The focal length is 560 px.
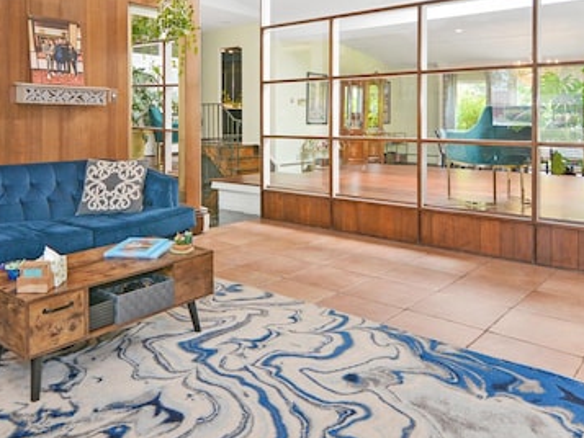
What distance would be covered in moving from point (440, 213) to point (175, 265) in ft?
9.99

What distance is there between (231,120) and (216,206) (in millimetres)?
3390

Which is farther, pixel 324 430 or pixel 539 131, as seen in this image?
pixel 539 131

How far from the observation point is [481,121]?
5047mm

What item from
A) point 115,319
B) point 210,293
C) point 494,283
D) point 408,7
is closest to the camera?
point 115,319

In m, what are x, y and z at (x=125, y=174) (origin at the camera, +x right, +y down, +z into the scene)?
(-1.35, -0.37, 4.43)

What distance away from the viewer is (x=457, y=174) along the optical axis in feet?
17.3

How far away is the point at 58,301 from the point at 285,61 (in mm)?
4516

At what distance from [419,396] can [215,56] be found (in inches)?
355

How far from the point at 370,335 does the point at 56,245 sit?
2035 millimetres

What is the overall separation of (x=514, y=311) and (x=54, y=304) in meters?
2.71

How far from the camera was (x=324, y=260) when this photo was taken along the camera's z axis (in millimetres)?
4796

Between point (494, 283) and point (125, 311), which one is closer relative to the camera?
point (125, 311)

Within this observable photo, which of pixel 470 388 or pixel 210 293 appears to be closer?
pixel 470 388

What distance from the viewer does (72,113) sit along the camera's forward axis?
457 cm

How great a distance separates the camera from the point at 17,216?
3974 millimetres

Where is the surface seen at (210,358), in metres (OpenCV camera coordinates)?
(-0.41, 0.69, 2.82)

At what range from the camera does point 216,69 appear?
1043 cm

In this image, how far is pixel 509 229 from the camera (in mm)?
4890

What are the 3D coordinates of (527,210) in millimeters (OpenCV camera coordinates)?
(1957, -88, 4817)

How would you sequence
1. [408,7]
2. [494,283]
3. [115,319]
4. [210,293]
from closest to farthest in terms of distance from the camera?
[115,319], [210,293], [494,283], [408,7]

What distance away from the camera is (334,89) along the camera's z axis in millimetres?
5897

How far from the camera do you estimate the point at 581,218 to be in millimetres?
4601
